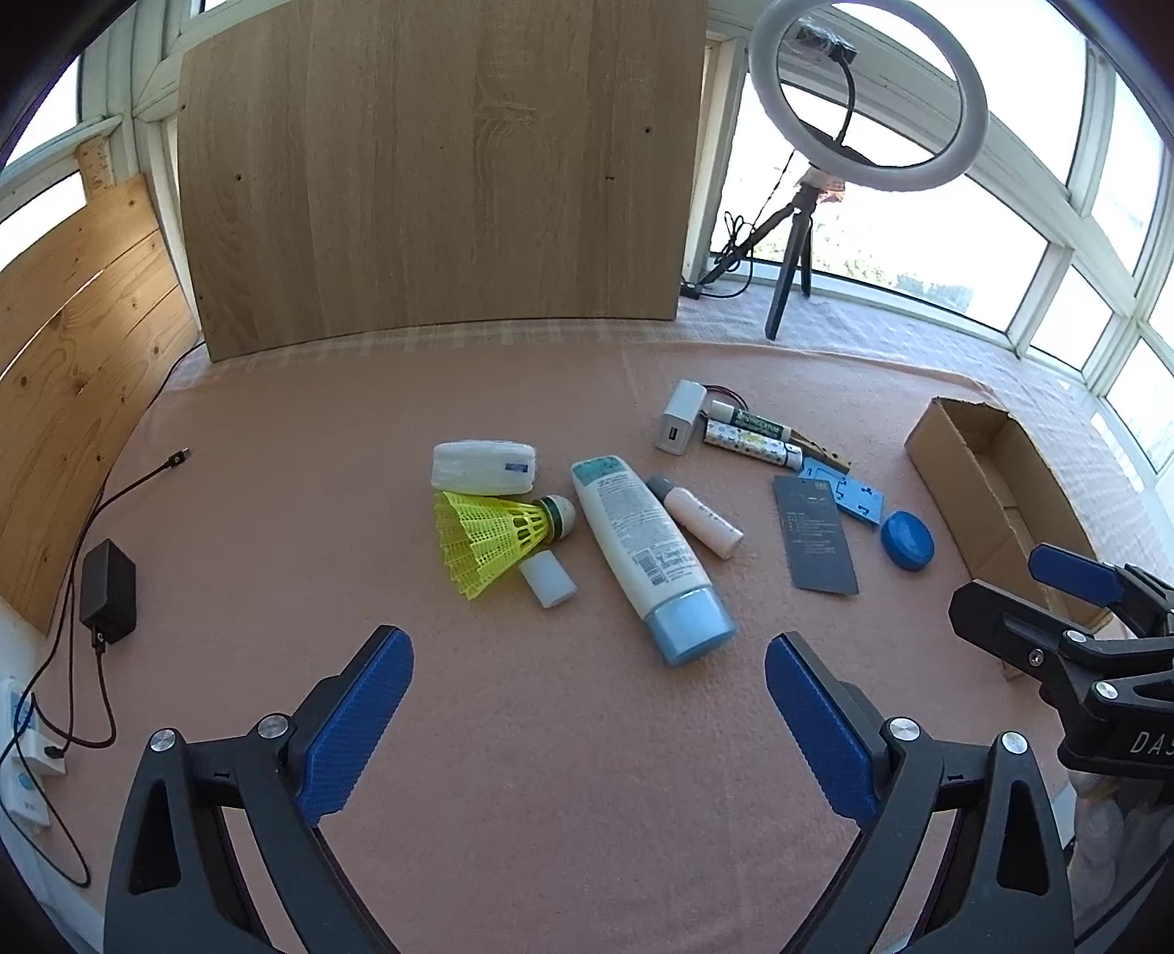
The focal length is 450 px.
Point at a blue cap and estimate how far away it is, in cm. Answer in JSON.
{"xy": [690, 624], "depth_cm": 22.2}
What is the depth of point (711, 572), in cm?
27.3
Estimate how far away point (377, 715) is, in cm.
8.6
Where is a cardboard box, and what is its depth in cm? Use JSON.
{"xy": [963, 478], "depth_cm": 28.7}
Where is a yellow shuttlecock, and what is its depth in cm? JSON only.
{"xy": [486, 534], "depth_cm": 22.6}
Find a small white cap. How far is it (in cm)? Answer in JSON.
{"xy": [544, 571], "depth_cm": 25.1}
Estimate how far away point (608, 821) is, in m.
0.180
